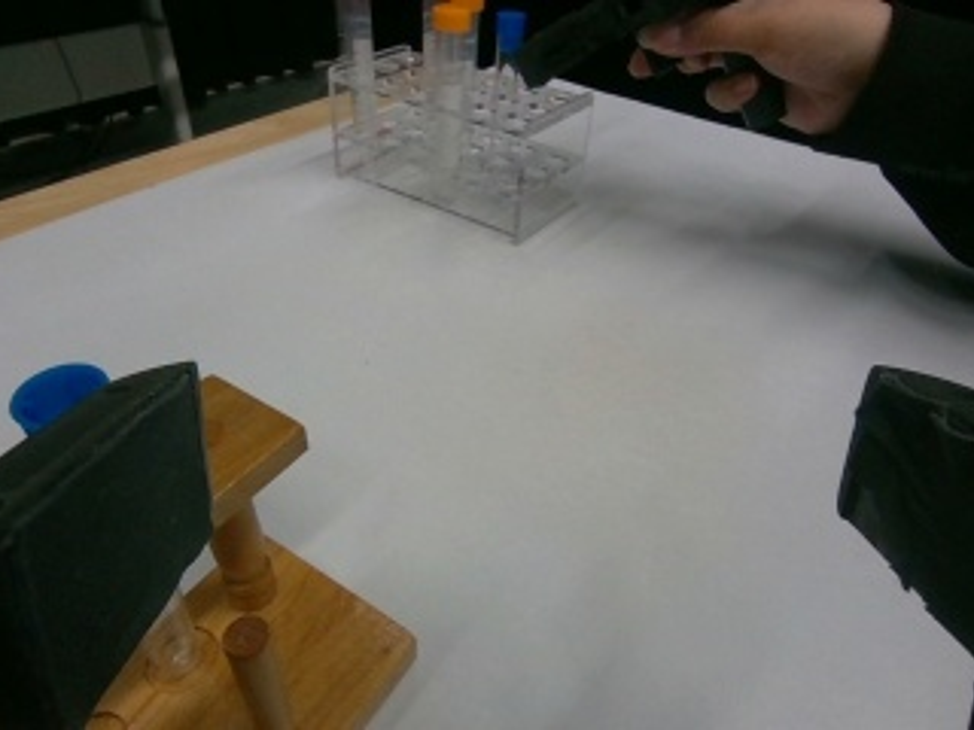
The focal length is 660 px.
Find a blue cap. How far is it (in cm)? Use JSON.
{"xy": [53, 390], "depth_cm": 11.6}
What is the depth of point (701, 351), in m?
0.333
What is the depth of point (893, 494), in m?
0.077
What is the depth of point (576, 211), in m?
0.444
